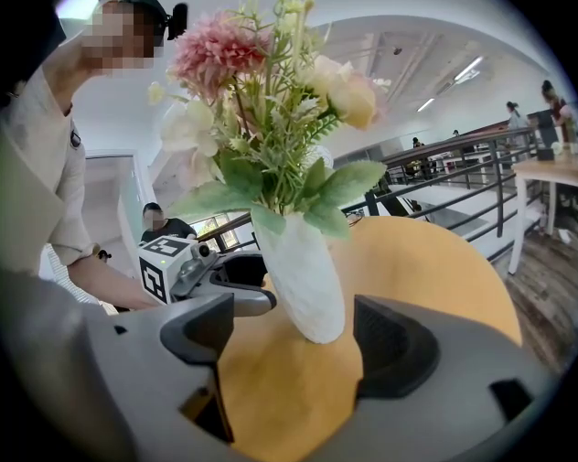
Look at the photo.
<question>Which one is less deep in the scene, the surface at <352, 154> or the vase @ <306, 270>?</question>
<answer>The vase @ <306, 270> is closest.</answer>
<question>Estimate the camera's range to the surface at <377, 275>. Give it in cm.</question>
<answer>It's about 23.5 centimetres away.</answer>
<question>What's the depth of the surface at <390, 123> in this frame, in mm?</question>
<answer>3688 millimetres or so.</answer>
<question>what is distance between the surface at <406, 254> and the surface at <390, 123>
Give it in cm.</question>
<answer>That's roughly 653.5 centimetres.</answer>
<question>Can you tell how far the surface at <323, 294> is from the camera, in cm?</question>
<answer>About 14.3 centimetres from the camera.</answer>
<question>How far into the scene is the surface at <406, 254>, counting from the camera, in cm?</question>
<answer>24.4 centimetres.</answer>
